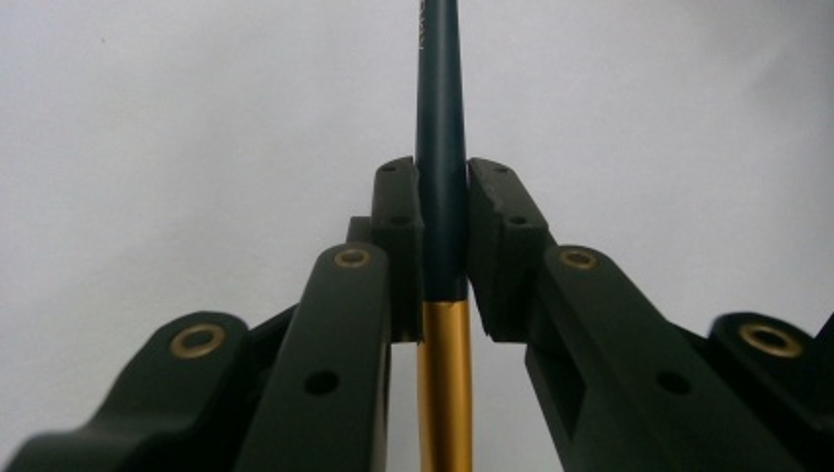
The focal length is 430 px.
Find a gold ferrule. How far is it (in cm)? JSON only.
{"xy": [443, 358], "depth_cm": 9.8}
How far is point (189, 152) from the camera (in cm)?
18.3
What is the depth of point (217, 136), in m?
0.186
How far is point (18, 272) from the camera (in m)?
0.162
